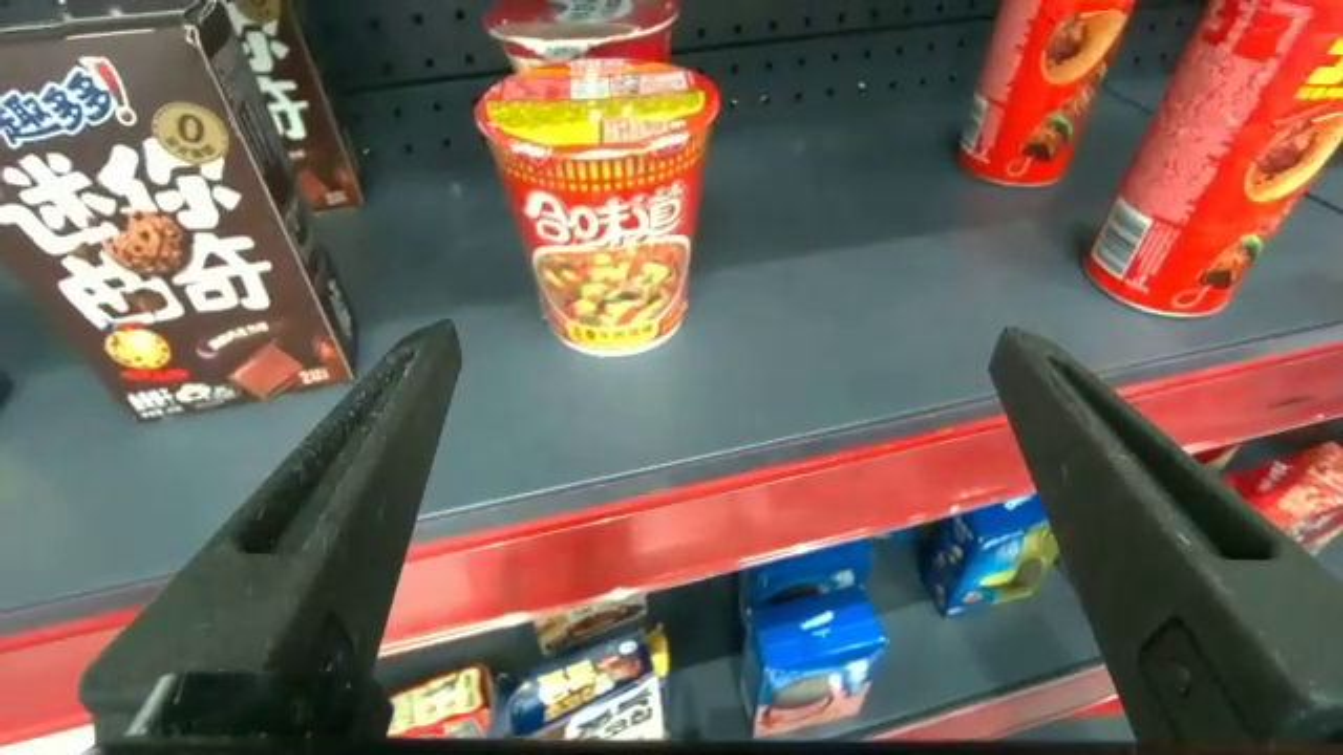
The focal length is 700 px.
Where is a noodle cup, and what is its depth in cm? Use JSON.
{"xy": [594, 124], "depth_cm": 25.1}
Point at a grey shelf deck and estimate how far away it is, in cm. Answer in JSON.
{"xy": [873, 259], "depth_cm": 37.7}
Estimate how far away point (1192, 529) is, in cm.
8.2
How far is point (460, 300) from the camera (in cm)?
34.9
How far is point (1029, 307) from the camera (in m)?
0.35
